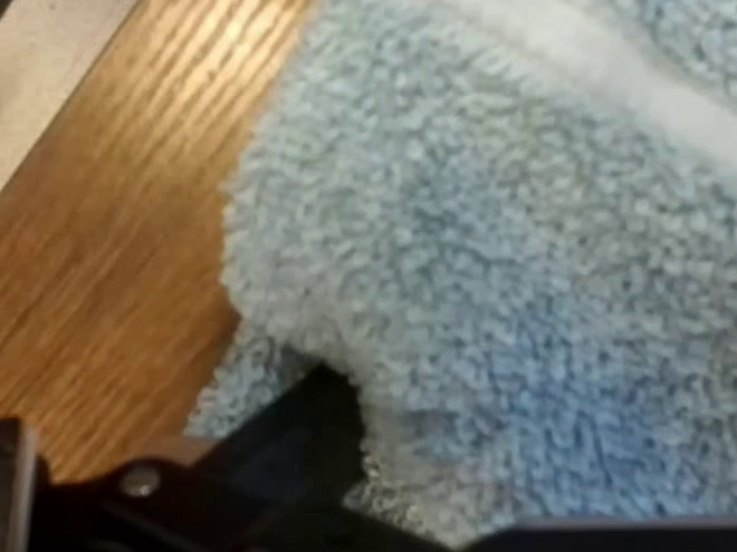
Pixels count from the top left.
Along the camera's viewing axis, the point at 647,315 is 5 inches out.
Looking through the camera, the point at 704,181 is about 5 inches away.
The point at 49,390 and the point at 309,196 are 3 inches apart.
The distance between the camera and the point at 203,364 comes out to 6 inches.
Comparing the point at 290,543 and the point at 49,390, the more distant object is the point at 49,390.
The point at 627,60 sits 5 inches from the camera.
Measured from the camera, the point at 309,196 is 5 inches away.
